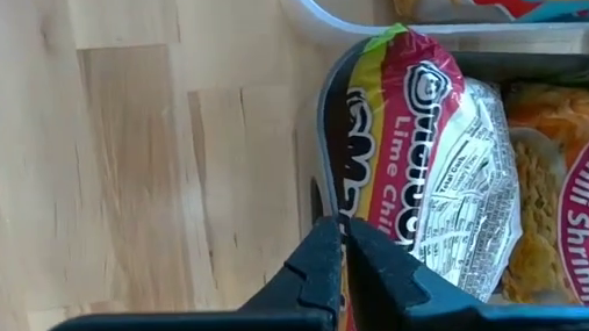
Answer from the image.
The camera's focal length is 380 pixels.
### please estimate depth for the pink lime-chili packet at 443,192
It's 4.2 inches away.

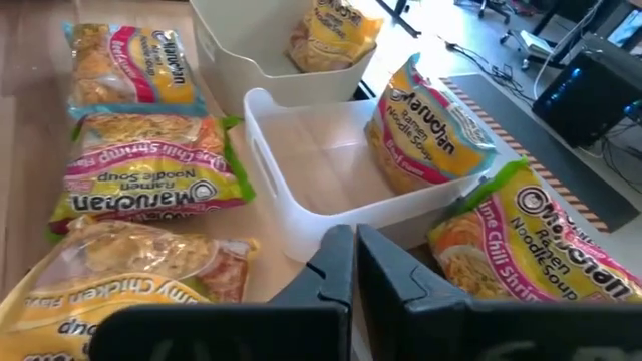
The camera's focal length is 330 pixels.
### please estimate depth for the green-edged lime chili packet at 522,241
It's 9.5 inches away.

